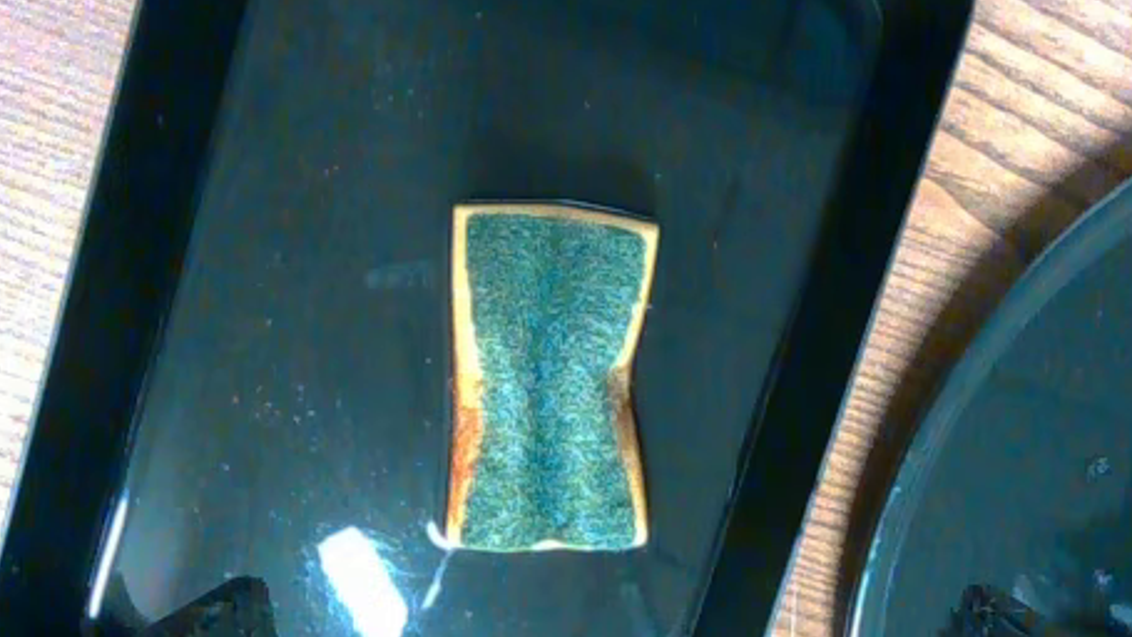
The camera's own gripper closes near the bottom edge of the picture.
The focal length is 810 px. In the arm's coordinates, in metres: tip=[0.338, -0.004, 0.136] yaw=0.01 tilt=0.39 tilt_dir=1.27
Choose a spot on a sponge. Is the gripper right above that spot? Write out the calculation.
Sponge: at (553, 376)
Where the gripper would land: (551, 427)
Gap right in the image ≈ 0.000 m
Gap up in the image ≈ 0.014 m
Image right, in the arm's axes = (cos(yaw), sin(yaw)) = (cos(0.01), sin(0.01)) = (1.000, 0.010)
Image up, in the arm's axes = (-sin(yaw), cos(yaw)) = (-0.010, 1.000)
Move = gap right × image right + gap up × image up = 0.000 × (1.000, 0.010) + 0.014 × (-0.010, 1.000) = (0.000, 0.014) m
Target = tip + move = (0.338, -0.004) + (0.000, 0.014) = (0.338, 0.010) m
Length of the move = √(0.000² + 0.014²) = 0.014 m
Lined up (within 0.02 m)? 0.014 < 0.02, so yes
